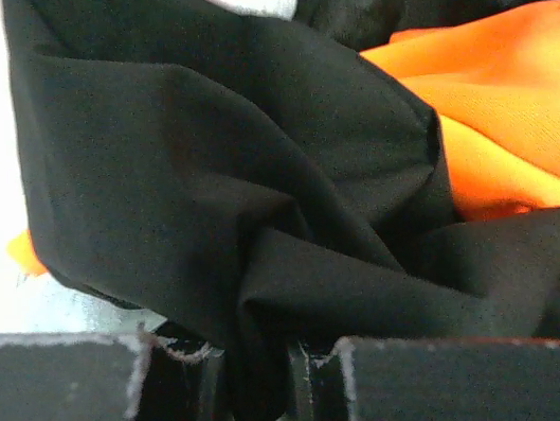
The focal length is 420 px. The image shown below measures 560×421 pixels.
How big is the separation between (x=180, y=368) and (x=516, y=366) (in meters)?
0.030

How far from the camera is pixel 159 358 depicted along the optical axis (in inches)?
1.44

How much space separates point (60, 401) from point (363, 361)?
24 millimetres

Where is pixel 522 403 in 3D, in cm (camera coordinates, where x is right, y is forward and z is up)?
(1.8, 3.2, -1.5)

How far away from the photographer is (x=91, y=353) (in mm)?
33

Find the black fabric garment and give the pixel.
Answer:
(237, 203)

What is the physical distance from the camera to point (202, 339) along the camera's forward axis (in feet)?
0.264

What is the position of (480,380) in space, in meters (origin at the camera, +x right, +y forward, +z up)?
(0.016, 0.033, -0.013)

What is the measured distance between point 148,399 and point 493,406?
27 mm

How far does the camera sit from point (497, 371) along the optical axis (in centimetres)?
3.3

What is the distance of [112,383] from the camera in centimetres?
3.1

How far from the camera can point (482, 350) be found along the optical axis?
3.4 cm

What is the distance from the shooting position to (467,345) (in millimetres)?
35

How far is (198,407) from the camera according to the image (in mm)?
52
